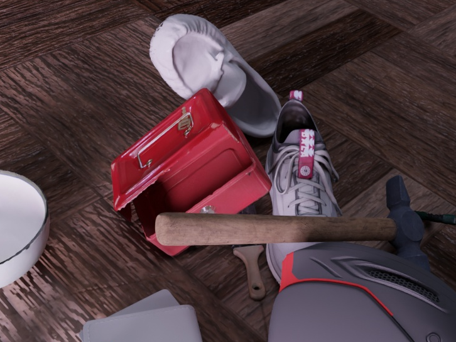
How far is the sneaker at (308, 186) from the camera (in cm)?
68.6
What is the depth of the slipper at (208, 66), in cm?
74.4
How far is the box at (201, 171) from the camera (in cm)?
67.7
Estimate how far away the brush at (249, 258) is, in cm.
69.3
